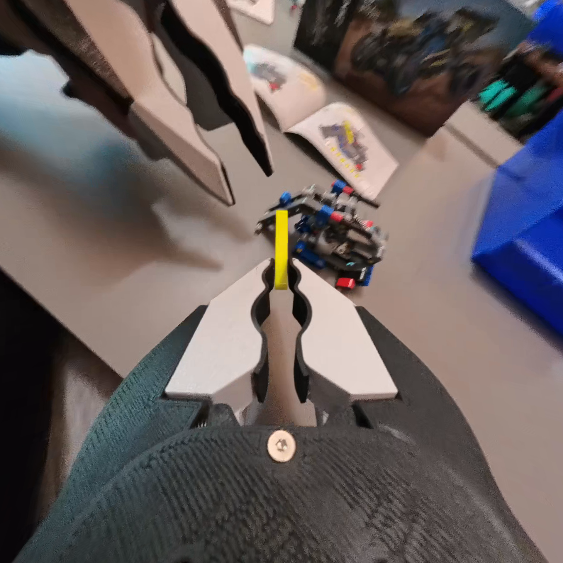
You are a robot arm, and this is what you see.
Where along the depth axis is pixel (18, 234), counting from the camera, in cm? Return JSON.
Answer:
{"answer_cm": 15.1}
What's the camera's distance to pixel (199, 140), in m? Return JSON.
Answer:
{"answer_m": 0.126}
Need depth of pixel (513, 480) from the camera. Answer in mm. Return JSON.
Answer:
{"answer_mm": 191}
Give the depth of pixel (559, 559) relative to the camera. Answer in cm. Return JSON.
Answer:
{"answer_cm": 17.6}
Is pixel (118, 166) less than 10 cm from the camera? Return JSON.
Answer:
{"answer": false}
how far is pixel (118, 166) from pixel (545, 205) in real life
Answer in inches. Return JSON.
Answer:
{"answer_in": 15.4}
